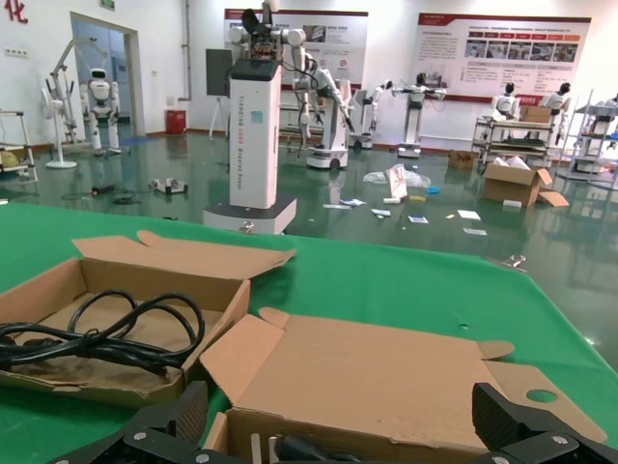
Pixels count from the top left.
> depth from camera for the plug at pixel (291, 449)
Close to 258 mm.
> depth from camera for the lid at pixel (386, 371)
Close to 389 mm.
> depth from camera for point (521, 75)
Close to 5954 mm.
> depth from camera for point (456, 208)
Close to 4106 mm.
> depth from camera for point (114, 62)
Close to 6089 mm.
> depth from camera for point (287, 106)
Close to 5885 mm.
